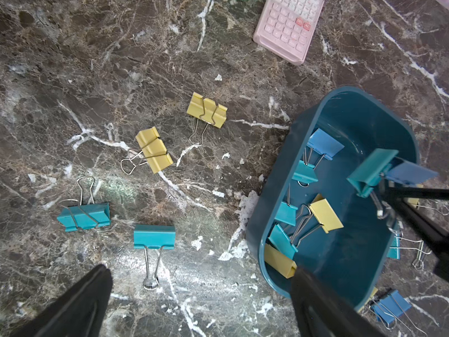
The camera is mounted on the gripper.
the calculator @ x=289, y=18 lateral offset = Right 125 millimeters.
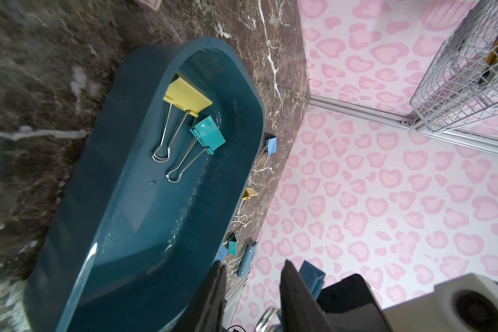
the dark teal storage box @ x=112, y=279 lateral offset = Left 143 millimeters.
